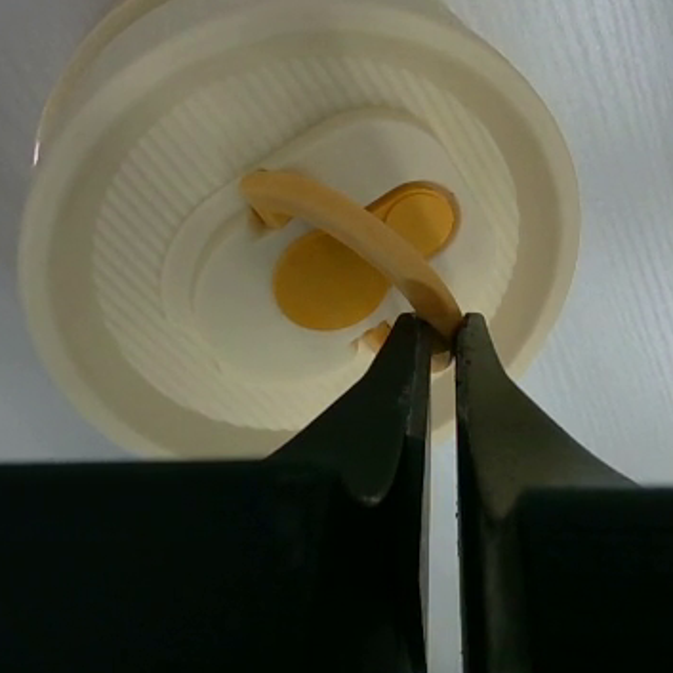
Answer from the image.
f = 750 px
L/R of the lid seen at [244, 63] w.r.t. gripper = Left
the lid seen at [244, 63] z-depth = 0.140 m
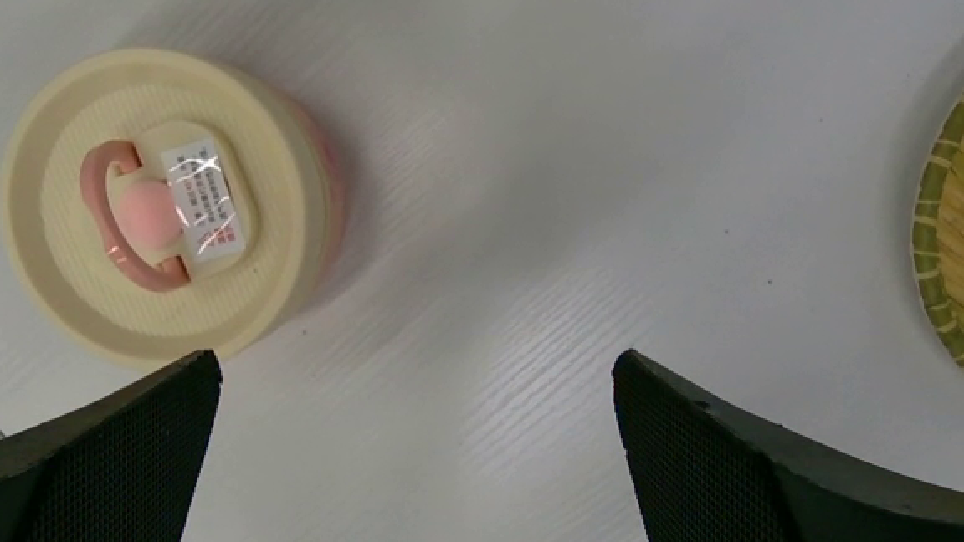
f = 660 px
L/R of the white label w.r.t. gripper = Left
the white label z-depth = 0.228 m
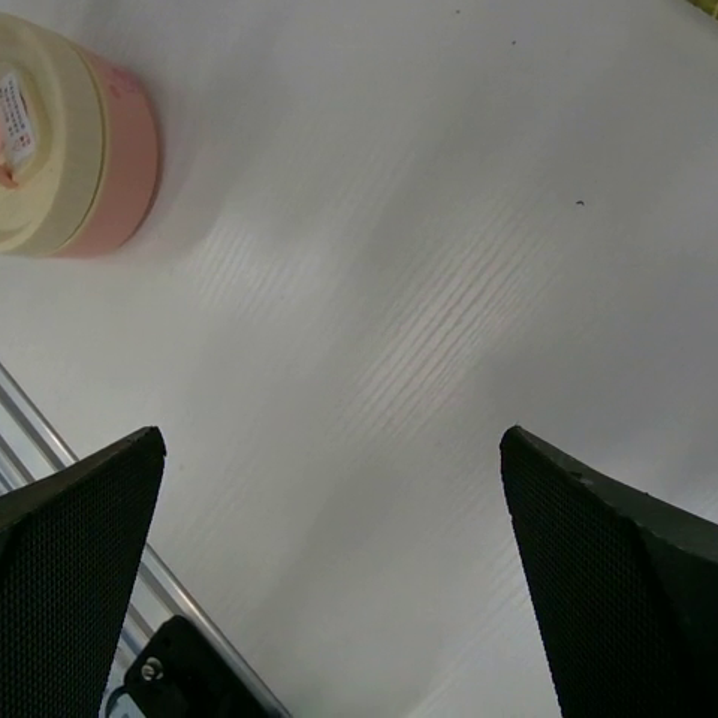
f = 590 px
L/R of the white label w.r.t. gripper = Left
the white label z-depth = 0.278 m
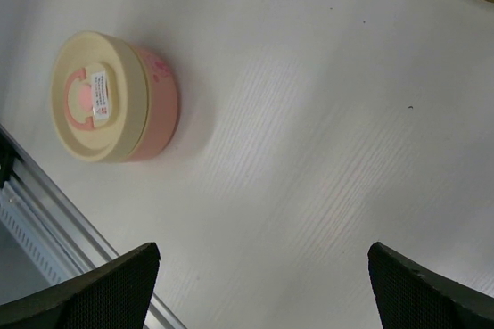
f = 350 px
L/R of the white label w.r.t. gripper = Left
the white label z-depth = 0.304 m
